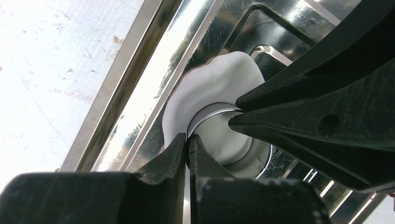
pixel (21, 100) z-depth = 15.5 cm.
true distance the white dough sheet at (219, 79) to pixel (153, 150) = 8.0 cm.
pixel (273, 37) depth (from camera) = 15.1 cm.
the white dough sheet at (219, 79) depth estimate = 14.6 cm.
